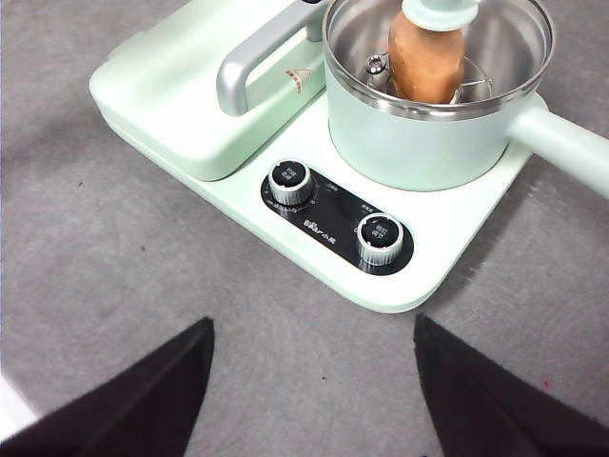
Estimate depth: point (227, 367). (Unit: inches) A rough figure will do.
13 in
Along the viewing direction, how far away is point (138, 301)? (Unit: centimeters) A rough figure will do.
37 cm
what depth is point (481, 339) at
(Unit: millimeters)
337 mm
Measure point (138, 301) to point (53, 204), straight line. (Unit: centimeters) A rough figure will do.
15 cm
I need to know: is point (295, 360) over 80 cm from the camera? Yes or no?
no
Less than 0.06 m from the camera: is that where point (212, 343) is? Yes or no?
no
